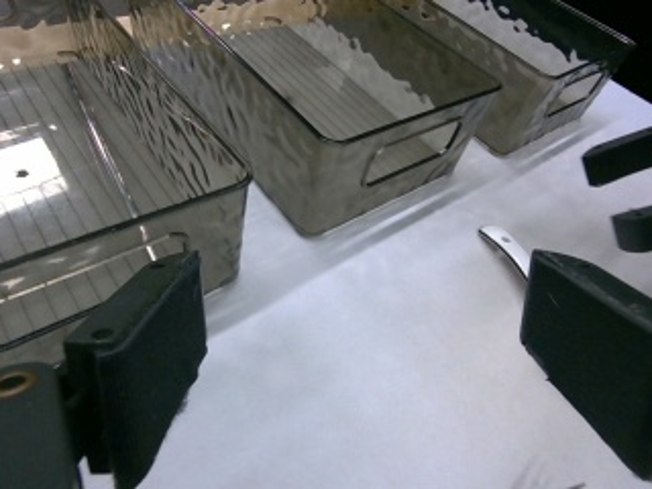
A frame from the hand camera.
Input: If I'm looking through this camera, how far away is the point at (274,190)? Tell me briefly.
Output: It's 279 mm away.
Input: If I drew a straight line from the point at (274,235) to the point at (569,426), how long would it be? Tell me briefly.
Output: Looks like 195 mm.
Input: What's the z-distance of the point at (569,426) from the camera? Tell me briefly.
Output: I'd say 230 mm.
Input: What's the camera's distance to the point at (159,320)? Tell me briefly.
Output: About 76 mm.
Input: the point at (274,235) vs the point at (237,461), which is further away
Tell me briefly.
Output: It's the point at (274,235).
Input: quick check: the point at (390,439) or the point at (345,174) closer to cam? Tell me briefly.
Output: The point at (390,439) is closer to the camera.
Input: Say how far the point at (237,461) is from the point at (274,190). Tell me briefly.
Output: I'd say 155 mm.
